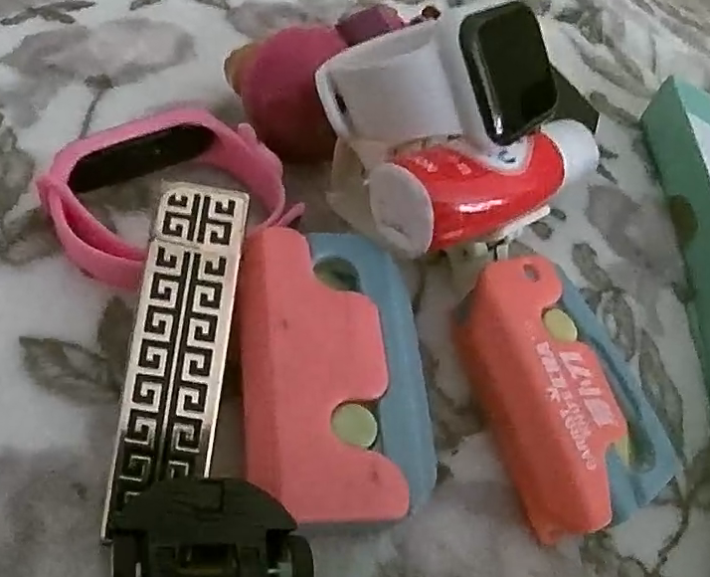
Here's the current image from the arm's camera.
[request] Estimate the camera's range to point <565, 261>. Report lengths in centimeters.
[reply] 19.2 centimeters
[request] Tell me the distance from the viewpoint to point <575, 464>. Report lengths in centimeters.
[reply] 12.9 centimeters
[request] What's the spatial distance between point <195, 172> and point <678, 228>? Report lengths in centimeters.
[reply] 17.9 centimeters
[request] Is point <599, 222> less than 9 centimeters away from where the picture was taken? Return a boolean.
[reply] false
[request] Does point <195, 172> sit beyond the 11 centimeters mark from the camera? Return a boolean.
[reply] true
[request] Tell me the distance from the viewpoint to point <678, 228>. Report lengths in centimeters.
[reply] 21.9 centimeters
